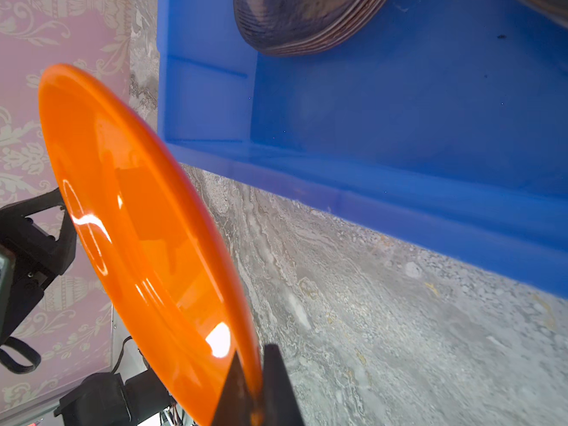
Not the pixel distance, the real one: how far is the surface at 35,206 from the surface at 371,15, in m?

~0.256 metres

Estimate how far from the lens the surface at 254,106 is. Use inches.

Depth: 11.0 inches.

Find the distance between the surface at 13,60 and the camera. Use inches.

It's roughly 16.8 inches from the lens.

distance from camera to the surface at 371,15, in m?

Approximately 0.172 metres.

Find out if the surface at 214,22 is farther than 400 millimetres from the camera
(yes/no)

no

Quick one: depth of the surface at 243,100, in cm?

The surface at 243,100 sits about 27.2 centimetres away.

